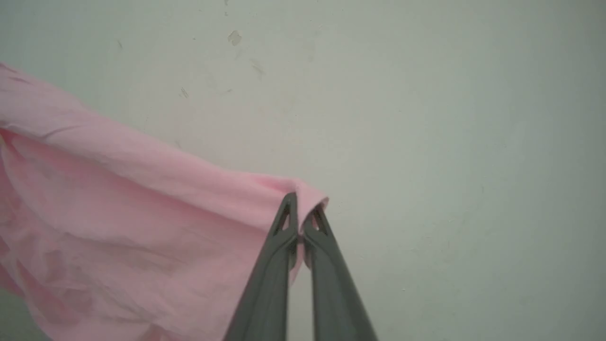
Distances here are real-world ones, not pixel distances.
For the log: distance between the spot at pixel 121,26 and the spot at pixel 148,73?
Somewhere around 7.6 centimeters.

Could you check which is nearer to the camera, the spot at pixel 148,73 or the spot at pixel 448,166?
The spot at pixel 448,166 is closer to the camera.

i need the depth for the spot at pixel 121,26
30.5 centimeters or so.

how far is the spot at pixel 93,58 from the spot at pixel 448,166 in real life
About 49.1 centimeters apart.

